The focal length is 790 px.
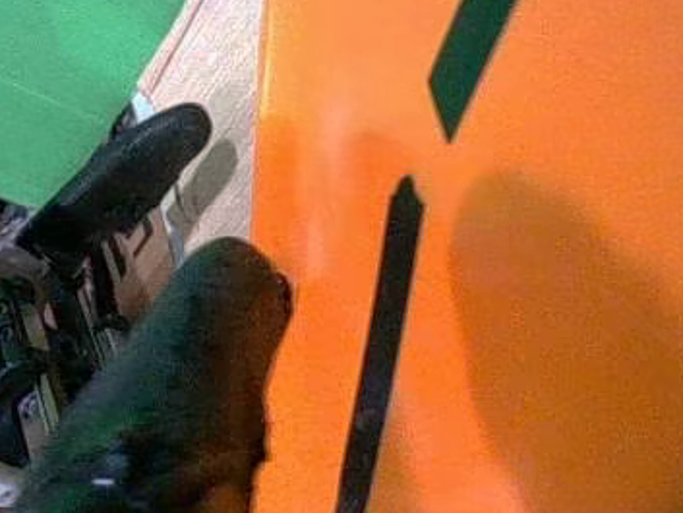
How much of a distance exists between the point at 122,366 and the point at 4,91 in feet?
1.100

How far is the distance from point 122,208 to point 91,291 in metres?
0.030

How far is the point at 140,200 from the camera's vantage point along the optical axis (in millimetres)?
270

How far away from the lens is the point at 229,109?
293 mm

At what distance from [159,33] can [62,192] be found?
0.127m

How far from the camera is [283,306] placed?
0.097 meters

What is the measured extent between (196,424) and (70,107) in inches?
13.70

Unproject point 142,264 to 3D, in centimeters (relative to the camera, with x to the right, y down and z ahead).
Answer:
(-7.4, 0.3, 29.7)

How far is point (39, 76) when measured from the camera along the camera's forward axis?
36.6 centimetres

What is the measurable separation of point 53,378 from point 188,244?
0.070 meters

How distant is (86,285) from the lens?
26.7 centimetres

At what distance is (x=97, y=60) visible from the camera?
1.200ft

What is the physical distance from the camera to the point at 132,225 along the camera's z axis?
0.275 metres

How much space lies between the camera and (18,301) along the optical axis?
0.804 ft

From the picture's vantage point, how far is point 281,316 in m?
0.094

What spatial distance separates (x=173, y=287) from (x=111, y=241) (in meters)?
0.205

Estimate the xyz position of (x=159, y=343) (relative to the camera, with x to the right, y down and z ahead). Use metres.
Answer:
(-0.018, 0.009, 0.079)

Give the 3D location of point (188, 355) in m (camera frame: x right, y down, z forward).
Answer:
(-0.015, 0.009, 0.076)
